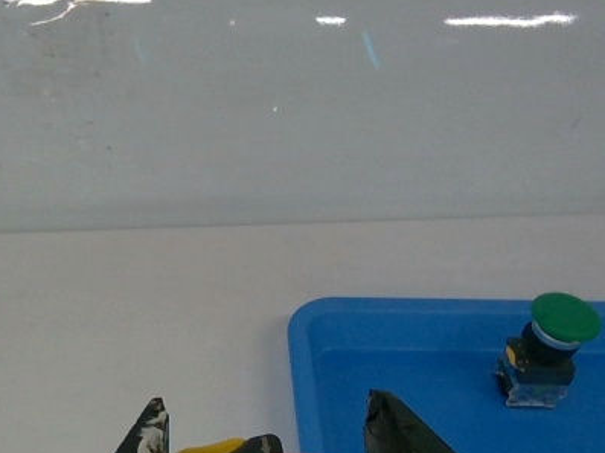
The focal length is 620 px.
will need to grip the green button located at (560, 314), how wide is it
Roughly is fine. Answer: 0.04 m.
